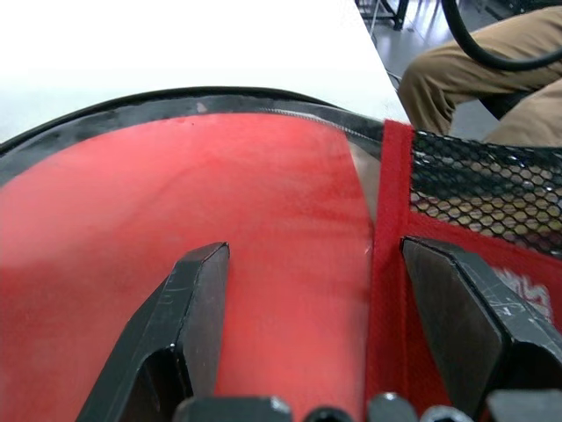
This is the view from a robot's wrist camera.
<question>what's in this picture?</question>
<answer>A close-up of a red item with black edging and a black mesh section on a white surface, with dark gripper fingers in front and a seated person partly visible behind.</answer>
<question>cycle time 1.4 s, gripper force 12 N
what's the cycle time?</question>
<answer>1.4 s</answer>
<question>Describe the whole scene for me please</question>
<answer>Dark gripper fingers reach in from the bottom toward a red item with black trim, a red fabric strip and black mesh on the right. It's on a white surface. Behind it, at the top right, someone in tan pants is sitting, with a grey floor visible.</answer>
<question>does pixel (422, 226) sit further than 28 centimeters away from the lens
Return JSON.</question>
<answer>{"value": false}</answer>
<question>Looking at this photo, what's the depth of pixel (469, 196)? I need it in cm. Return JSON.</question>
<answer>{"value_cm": 12.4}</answer>
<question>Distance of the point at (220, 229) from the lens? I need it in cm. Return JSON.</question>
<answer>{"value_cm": 12.1}</answer>
